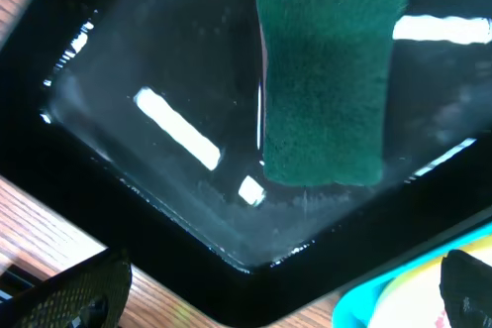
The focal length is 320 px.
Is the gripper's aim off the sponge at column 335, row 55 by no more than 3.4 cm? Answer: No
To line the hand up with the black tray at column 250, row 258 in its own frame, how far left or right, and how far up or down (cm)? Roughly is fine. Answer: The alignment correction needed for the black tray at column 250, row 258 in the end effector's frame is 2 cm to the left and 9 cm down.
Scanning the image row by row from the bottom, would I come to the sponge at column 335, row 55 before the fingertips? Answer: No.
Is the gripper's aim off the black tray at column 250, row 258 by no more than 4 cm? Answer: No
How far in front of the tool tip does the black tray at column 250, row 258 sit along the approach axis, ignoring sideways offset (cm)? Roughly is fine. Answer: Along the gripper's pointing direction, the black tray at column 250, row 258 lies ahead of the fingertips by 9 cm.
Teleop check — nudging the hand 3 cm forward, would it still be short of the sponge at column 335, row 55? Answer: Yes
